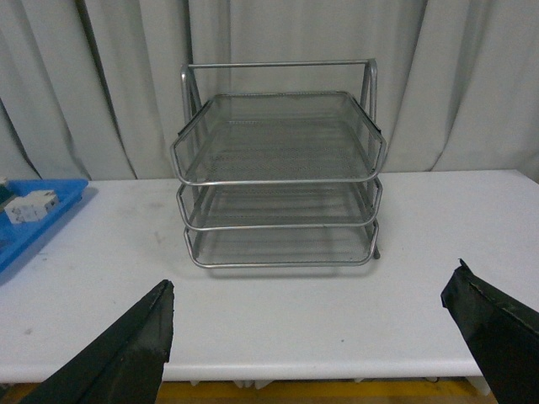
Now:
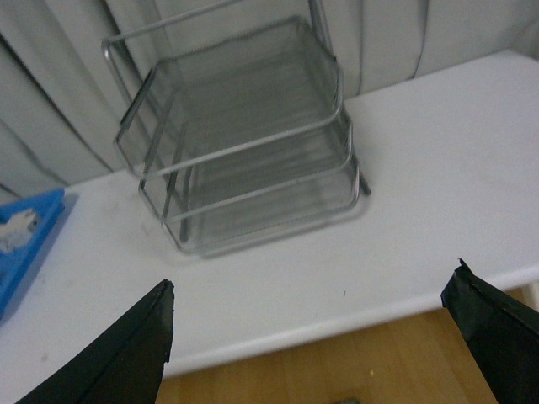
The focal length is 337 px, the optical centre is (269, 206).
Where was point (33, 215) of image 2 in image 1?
[53, 195]
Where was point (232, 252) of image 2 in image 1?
[240, 278]
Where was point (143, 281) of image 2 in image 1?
[146, 283]
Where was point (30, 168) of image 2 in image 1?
[63, 154]
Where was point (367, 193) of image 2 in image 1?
[376, 256]
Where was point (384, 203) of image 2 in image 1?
[391, 269]
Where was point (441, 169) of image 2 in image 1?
[447, 253]
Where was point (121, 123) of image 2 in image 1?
[179, 134]
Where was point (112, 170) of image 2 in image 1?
[136, 177]
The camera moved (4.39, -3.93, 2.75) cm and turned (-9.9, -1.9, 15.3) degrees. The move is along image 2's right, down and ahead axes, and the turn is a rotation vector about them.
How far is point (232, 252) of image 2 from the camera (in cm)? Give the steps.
In image 1: (240, 278)
Lens distortion: small
Corrected for the turn = (240, 278) rotated by (9.9, 1.9, -15.3) degrees = (264, 223)
Parallax in x = 264 − 232 = 32 px
Pixels from centre = 264 − 269 = -5 px
Depth = (focal length × move right − pixels from centre × move ahead) ÷ parallax = (337 × 4.39 − (-5) × 2.75) ÷ 32 = (1479.43 − (-13.75)) ÷ 32 = 1493.18 ÷ 32 = 46.7 cm
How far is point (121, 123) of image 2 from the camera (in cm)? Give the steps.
In image 1: (179, 134)
Lens distortion: small
Corrected for the turn = (179, 134) rotated by (9.9, 1.9, -15.3) degrees = (163, 98)
Parallax in x = 163 − 121 = 42 px
Pixels from centre = 163 − 269 = -106 px
Depth = (focal length × move right − pixels from centre × move ahead) ÷ parallax = (337 × 4.39 − (-106) × 2.75) ÷ 42 = (1479.43 − (-291.5)) ÷ 42 = 1770.93 ÷ 42 = 42.2 cm
